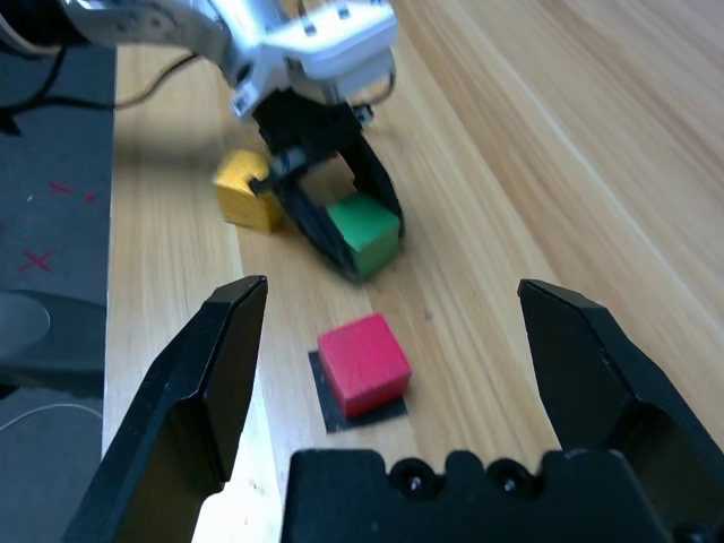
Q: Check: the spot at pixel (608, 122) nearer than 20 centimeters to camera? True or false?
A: False
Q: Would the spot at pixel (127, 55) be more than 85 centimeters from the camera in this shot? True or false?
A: False
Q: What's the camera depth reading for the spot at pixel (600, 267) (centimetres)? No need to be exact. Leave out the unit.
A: 32
